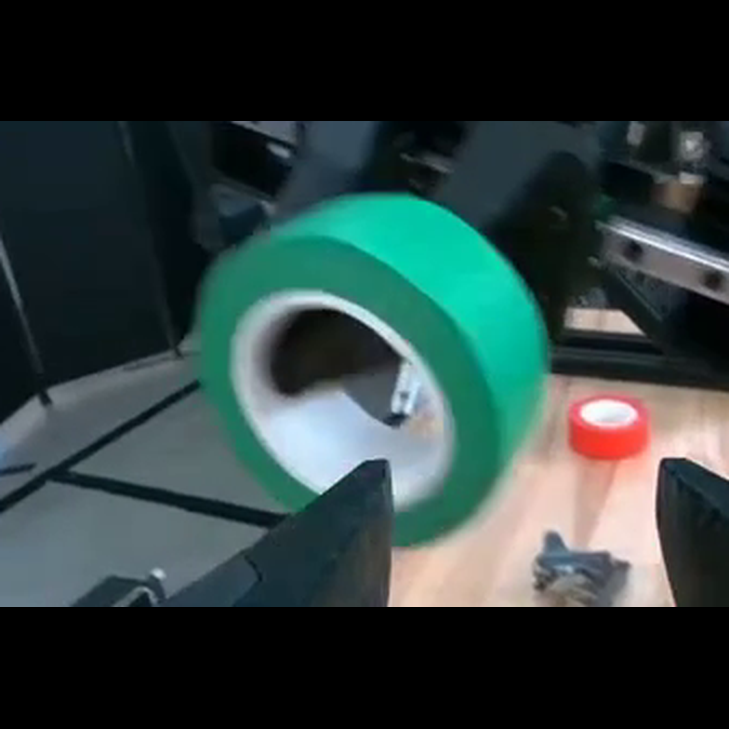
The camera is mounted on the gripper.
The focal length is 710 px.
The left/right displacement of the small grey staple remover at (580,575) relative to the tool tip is 49 millimeters to the right.
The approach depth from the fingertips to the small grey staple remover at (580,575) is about 234 millimeters.
